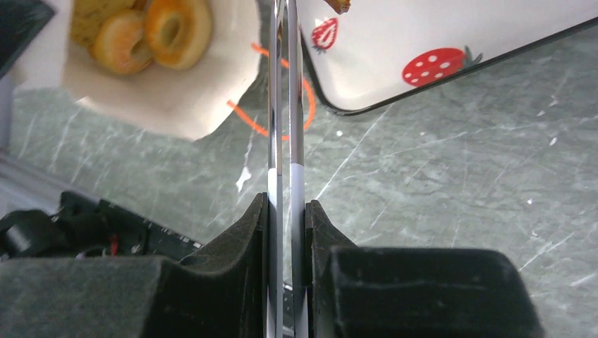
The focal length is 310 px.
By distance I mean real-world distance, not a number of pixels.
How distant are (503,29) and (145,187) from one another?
1.736ft

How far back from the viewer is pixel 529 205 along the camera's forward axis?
0.33 metres

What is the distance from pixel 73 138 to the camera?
535mm

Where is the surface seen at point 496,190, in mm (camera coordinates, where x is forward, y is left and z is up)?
(338, -214, -25)

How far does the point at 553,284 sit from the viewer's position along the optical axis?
0.33 meters

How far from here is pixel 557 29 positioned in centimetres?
30.0

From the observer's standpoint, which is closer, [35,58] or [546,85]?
[35,58]

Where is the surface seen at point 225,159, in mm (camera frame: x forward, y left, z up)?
(443, 114, 12)

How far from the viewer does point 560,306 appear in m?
0.33

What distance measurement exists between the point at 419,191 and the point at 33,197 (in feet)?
2.27

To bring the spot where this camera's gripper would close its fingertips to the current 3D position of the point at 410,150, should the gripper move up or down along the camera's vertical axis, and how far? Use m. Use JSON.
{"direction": "up", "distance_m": 0.039}

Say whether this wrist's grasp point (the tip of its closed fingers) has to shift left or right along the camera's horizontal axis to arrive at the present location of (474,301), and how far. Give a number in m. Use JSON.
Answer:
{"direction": "right", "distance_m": 0.023}

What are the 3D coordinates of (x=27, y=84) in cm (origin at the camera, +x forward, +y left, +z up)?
(24.6, 22.5, 6.8)

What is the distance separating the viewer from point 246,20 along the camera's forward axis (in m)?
0.34

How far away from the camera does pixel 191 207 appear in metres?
0.47

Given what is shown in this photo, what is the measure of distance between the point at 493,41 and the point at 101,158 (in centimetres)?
59.4

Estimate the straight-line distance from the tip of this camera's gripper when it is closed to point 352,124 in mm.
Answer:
250

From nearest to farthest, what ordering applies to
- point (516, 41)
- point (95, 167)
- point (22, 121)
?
point (516, 41) → point (95, 167) → point (22, 121)

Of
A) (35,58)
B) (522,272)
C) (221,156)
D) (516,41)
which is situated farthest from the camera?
(221,156)

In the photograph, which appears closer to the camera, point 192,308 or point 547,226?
point 192,308

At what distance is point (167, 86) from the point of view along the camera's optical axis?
351 millimetres

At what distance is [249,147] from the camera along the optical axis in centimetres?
42.8

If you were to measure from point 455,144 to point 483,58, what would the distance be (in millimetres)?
95

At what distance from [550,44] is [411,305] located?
15.43 inches

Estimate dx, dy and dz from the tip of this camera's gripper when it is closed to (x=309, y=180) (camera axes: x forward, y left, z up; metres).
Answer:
(0.256, -0.013, 0.001)

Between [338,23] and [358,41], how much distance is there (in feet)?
0.11

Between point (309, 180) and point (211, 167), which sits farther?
point (211, 167)
